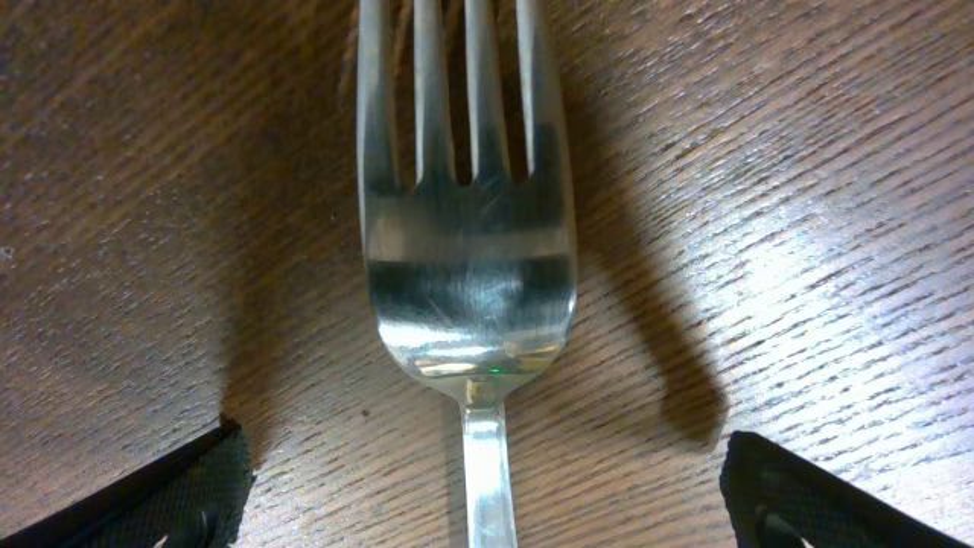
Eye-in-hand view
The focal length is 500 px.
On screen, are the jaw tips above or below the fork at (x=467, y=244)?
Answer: below
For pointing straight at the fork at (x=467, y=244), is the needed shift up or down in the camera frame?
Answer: up
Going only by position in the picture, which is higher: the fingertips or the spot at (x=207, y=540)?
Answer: the fingertips
